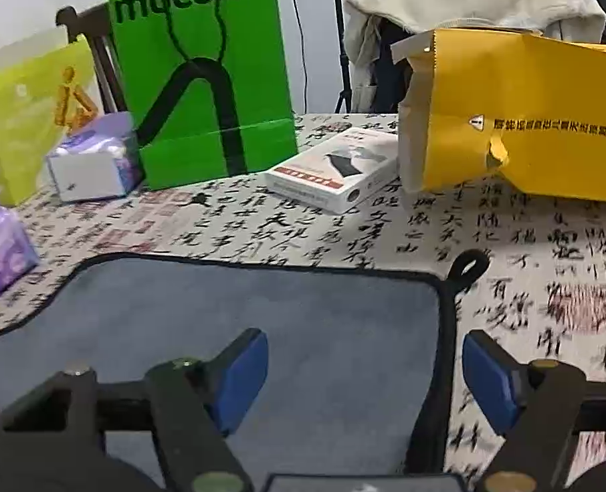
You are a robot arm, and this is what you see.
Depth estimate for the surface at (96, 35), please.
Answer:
The camera is separated from the surface at (96, 35) by 93.7 centimeters.
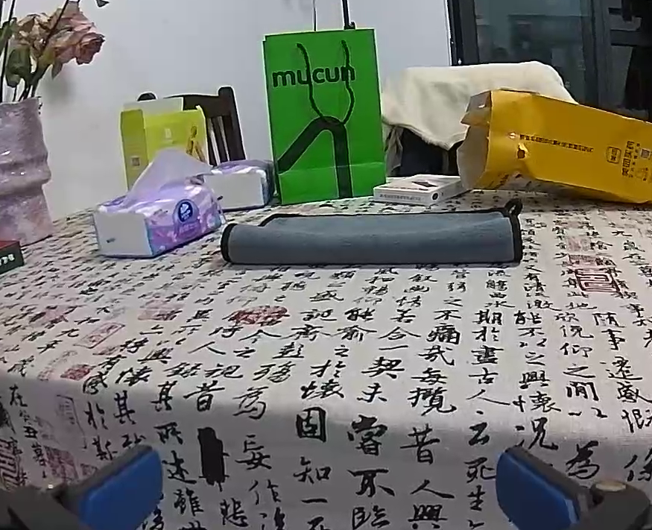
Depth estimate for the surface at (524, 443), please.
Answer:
The camera is separated from the surface at (524, 443) by 25.2 centimeters.
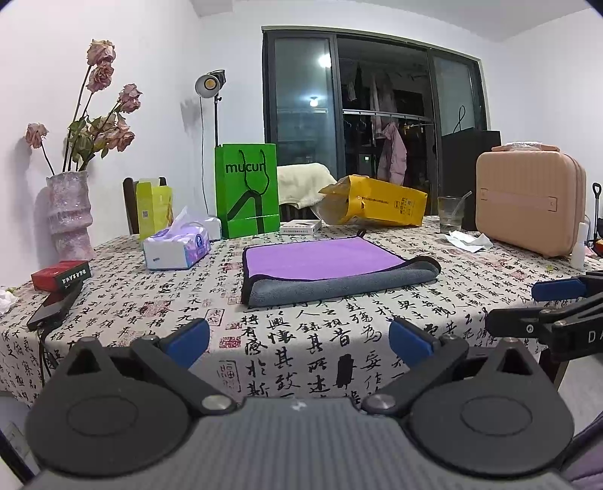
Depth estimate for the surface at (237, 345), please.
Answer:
The camera is separated from the surface at (237, 345) by 26.4 centimeters.
